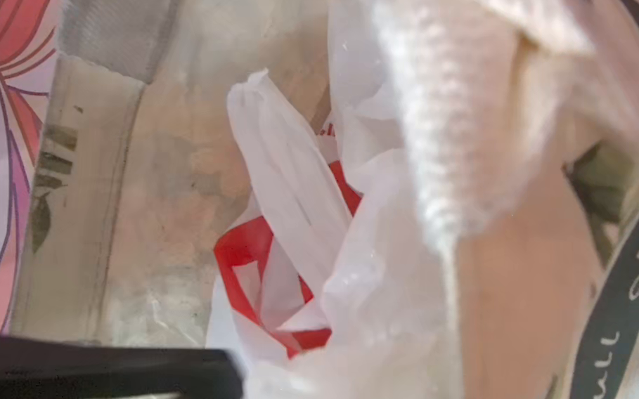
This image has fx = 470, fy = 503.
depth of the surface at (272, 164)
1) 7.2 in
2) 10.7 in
1) 7.2 in

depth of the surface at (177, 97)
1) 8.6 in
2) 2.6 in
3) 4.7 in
1) 8.6 in

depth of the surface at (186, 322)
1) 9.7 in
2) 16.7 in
1) 9.7 in

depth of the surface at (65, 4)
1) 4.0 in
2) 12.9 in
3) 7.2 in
3) 7.2 in

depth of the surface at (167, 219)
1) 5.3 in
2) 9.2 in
2) 9.2 in

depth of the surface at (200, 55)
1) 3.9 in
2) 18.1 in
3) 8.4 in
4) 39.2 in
3) 8.4 in

